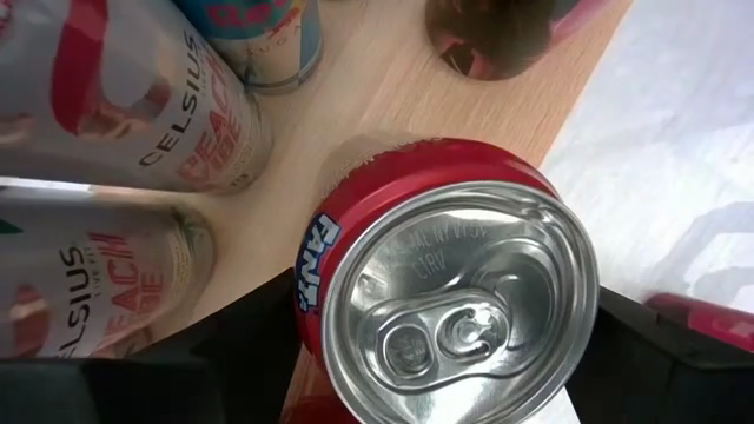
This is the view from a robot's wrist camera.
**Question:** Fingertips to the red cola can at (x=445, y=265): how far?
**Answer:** 38 mm.

